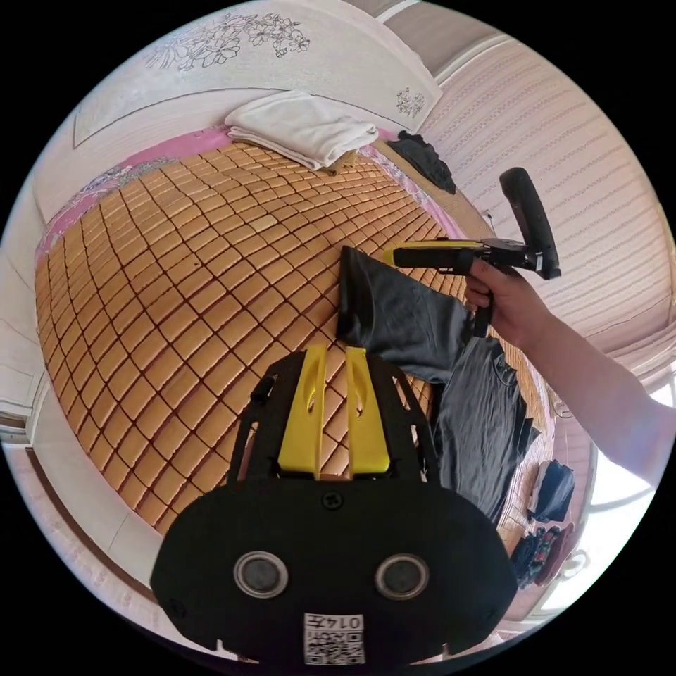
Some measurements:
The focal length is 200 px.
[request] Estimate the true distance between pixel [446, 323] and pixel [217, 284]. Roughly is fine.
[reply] 393 millimeters
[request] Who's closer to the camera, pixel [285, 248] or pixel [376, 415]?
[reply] pixel [376, 415]
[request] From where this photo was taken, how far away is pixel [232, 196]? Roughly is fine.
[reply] 226 millimeters
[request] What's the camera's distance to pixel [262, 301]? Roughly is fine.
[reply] 216 millimeters
